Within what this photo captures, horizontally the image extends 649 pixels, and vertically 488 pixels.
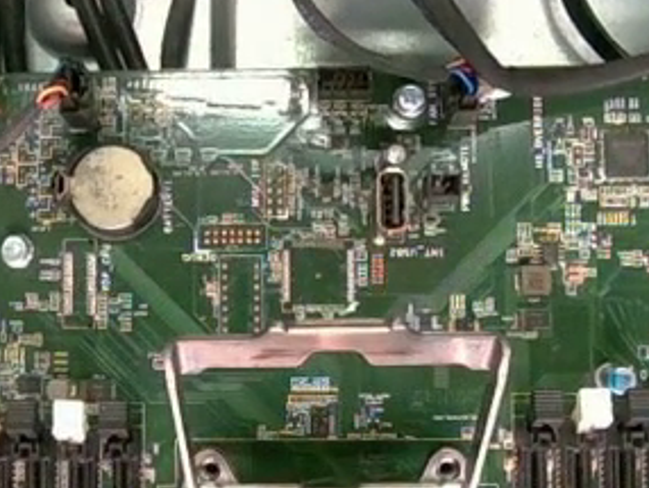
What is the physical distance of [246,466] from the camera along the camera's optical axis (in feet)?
0.679

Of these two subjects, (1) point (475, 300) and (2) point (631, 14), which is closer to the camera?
(1) point (475, 300)

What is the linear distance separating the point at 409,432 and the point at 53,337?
8.8 centimetres

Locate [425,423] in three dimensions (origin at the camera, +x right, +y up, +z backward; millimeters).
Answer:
(24, -42, -210)

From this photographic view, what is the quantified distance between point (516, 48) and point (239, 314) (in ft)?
0.325

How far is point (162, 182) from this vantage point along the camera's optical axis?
21.8 cm

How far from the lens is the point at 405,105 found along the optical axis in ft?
0.725

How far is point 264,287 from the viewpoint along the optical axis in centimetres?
21.4

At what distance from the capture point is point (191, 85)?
222 mm

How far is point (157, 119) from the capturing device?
22.0 cm

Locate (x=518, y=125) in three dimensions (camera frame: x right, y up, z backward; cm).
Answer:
(4.6, 2.8, -22.3)

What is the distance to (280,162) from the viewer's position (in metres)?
0.219

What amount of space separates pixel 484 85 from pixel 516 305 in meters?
0.053

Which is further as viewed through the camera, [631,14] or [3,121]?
[631,14]

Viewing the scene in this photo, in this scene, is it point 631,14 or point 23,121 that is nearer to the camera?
point 23,121

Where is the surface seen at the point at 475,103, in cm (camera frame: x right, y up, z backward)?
(3.4, 3.1, -21.1)

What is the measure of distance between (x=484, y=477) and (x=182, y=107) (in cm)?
11.4

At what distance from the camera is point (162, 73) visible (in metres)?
0.222

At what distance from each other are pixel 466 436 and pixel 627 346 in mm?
44

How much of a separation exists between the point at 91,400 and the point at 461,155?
4.16 inches

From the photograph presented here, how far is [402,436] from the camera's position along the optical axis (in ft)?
0.687
